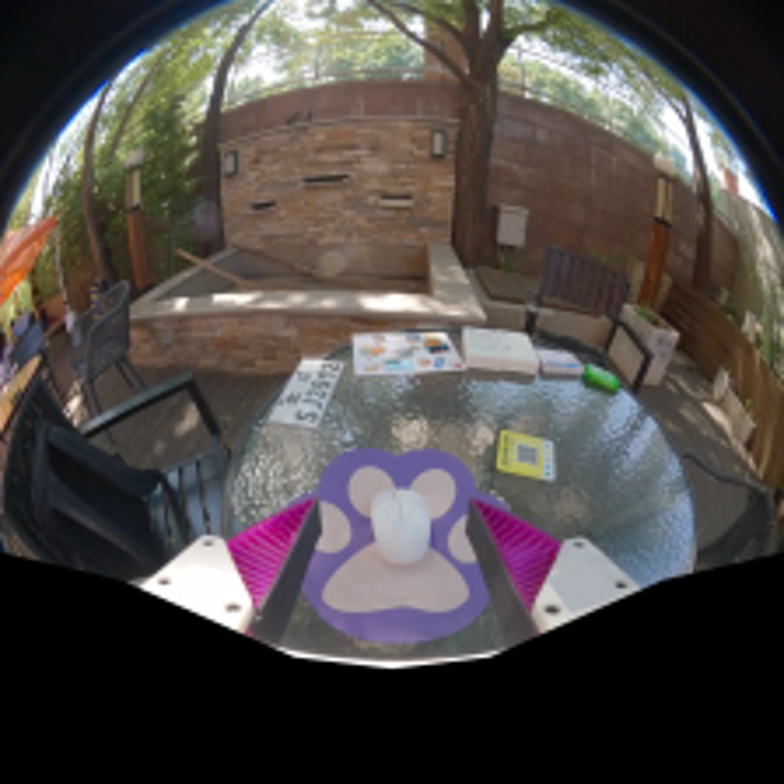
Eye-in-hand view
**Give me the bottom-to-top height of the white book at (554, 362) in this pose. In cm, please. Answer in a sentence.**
As it sits, the white book at (554, 362) is 2.2 cm tall.

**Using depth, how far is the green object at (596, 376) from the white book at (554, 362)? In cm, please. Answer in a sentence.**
The direct distance between the green object at (596, 376) and the white book at (554, 362) works out to 10.6 cm.

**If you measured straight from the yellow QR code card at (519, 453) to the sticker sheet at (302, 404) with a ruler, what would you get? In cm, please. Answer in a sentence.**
The segment joining the yellow QR code card at (519, 453) and the sticker sheet at (302, 404) has a length of 34.4 cm.

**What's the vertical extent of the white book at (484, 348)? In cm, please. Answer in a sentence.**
In this pose, the height of the white book at (484, 348) is 3.2 cm.

